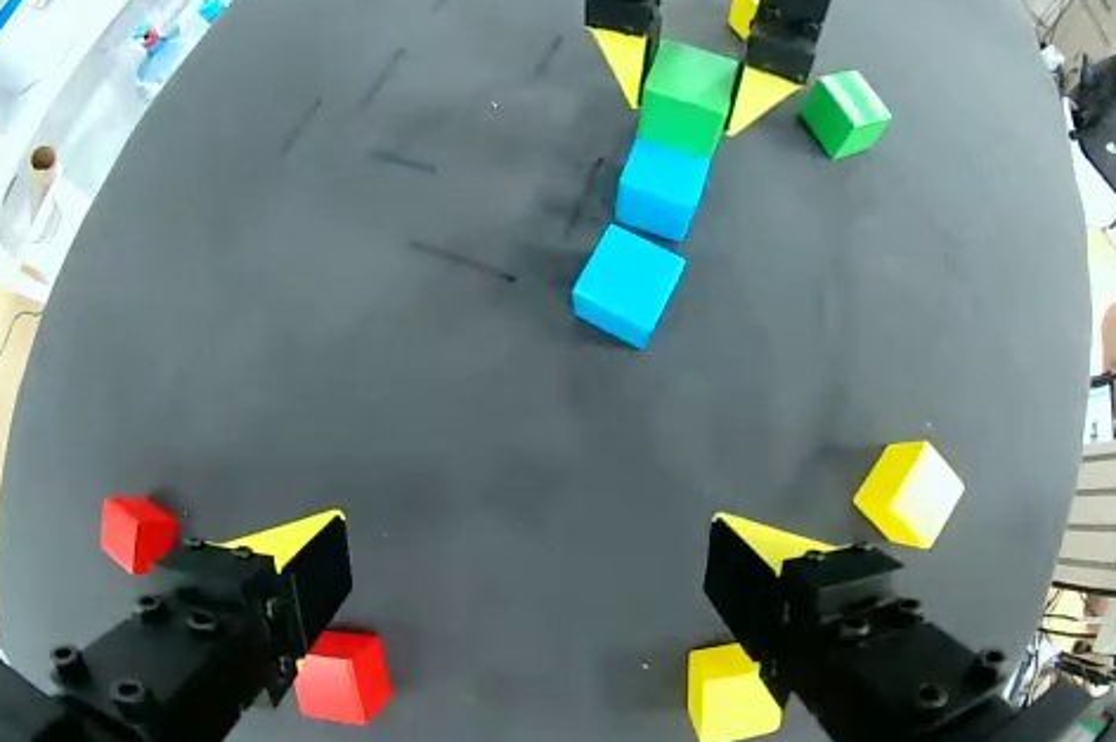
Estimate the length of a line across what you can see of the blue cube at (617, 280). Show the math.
Physical span ≈ 3.0 cm
Edges: (587, 265), (666, 305)
Span in the image = √((666 - 587)² + (305 - 265)²) = 89 px
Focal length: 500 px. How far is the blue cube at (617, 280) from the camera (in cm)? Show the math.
Depth = focal length · physical span / span in the image = 500 · 3.0 / 89 = 16.9 cm
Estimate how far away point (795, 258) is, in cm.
19.0
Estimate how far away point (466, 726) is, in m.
0.160
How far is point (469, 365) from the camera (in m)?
0.196
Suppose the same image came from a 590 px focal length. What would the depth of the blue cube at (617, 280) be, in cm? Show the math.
Depth = focal length · physical span / span in the image = 590 · 3.0 / 89 = 19.9 cm
